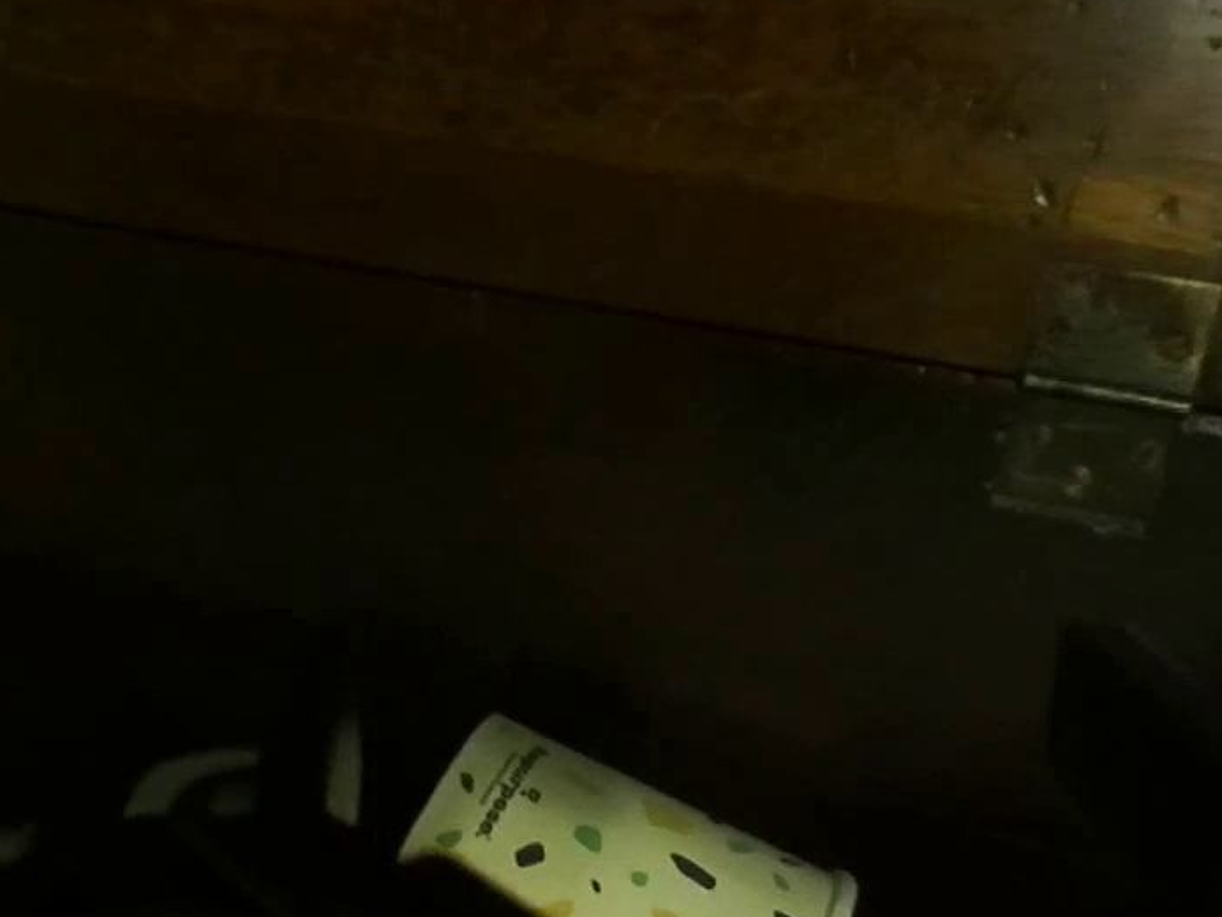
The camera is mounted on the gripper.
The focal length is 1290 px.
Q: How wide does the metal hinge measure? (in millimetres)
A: roughly 41 millimeters
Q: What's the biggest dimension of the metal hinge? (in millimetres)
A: Roughly 67 millimeters at its longest.
